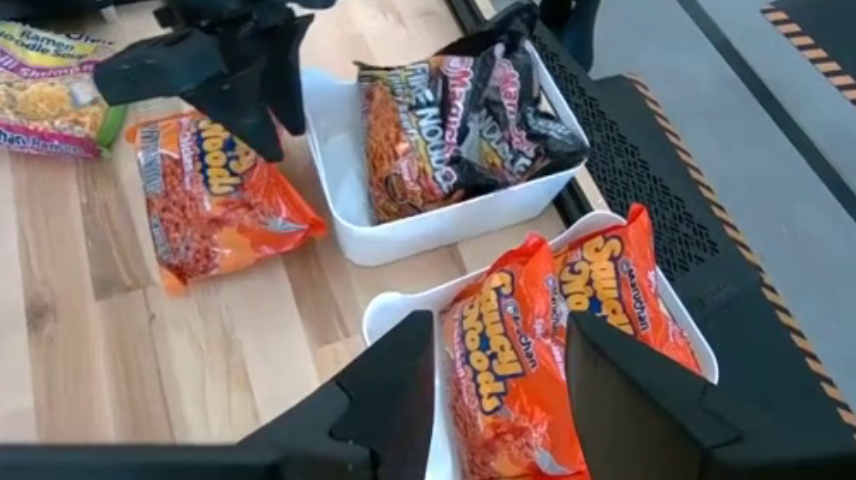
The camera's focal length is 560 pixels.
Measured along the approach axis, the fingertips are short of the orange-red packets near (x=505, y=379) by 180 mm.
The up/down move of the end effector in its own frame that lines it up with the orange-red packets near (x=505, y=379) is 135 mm down.
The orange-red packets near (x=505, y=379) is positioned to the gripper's right.
